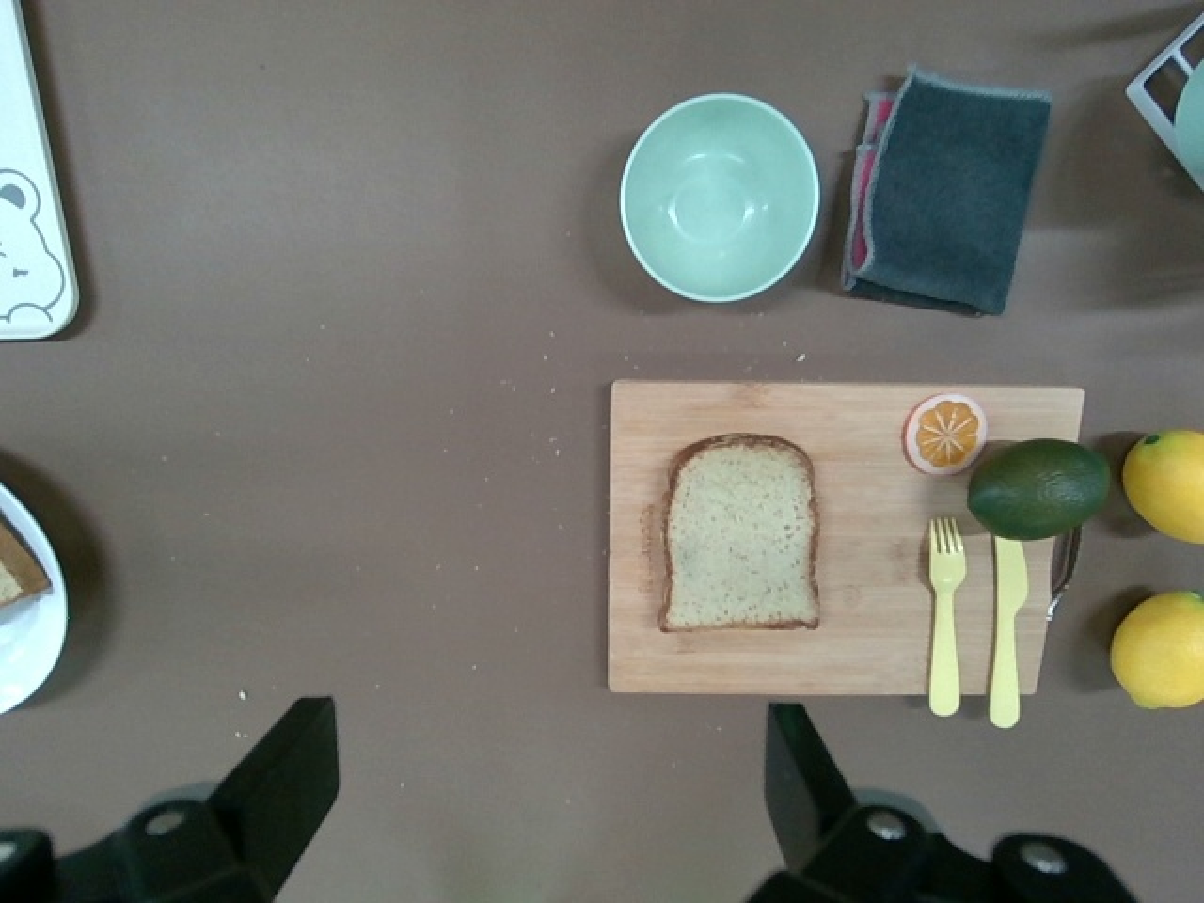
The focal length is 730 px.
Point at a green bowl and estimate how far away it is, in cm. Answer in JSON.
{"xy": [721, 177], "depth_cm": 46.4}
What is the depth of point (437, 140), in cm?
47.9
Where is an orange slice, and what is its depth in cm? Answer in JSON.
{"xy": [947, 424], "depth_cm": 50.0}
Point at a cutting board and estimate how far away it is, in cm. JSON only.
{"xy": [868, 649], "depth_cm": 54.7}
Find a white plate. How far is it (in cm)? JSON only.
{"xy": [31, 621], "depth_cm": 53.5}
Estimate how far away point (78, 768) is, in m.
0.591
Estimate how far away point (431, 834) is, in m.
0.602
